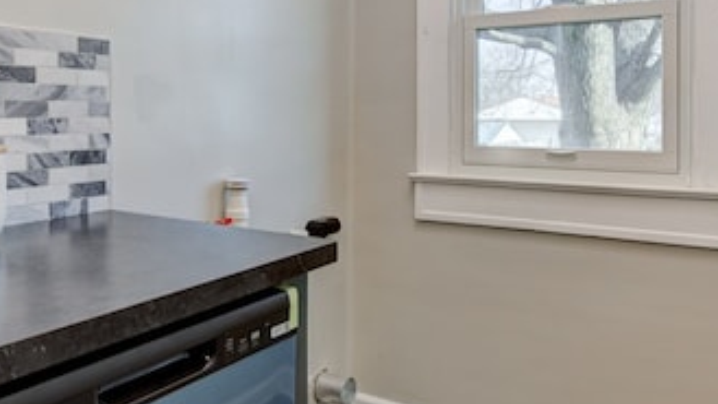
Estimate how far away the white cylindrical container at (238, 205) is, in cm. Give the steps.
Opposite edges: (236, 178), (236, 225)
Physical span ~ 13.0 cm
Apparent span = 225 - 178 = 47 px
Focal length ~ 640 px
Distance from the camera = focal length * physical span / apparent span = 640 * 13.0 / 47 = 177.0 cm
